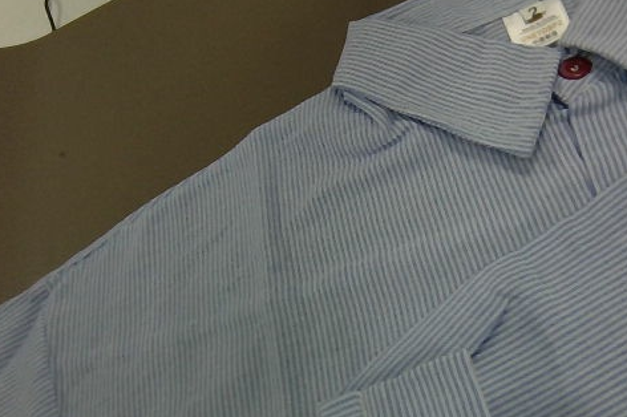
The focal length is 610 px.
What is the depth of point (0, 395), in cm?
28.4
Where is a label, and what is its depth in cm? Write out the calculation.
Position in the image: (537, 24)
Edges: (511, 36), (564, 13)
Apparent size = √((564 - 511)² + (36 - 13)²) = 58 px
True size ≈ 2.5 cm
Distance = focal length × true size / apparent size = 610 × 2.5 / 58 = 26.3 cm
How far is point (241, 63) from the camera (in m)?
0.33
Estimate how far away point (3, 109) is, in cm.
38.2
